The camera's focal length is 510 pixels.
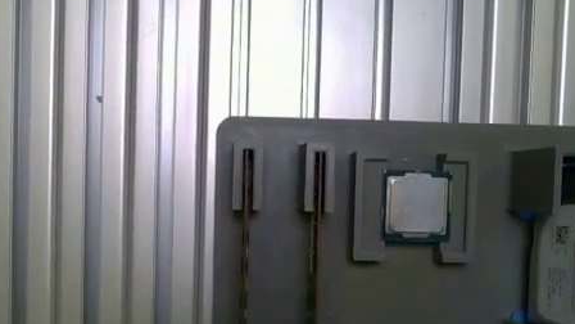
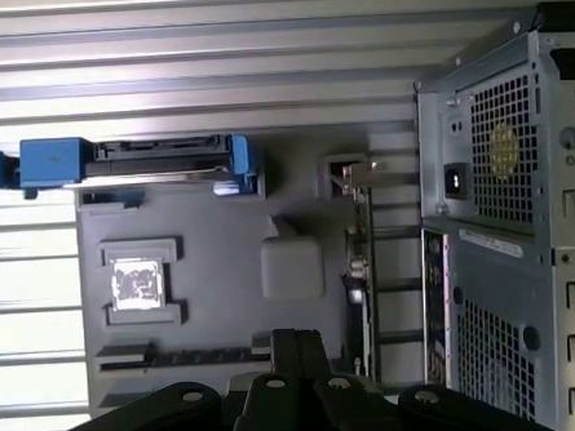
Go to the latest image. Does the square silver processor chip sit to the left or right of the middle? left
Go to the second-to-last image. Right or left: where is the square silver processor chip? right
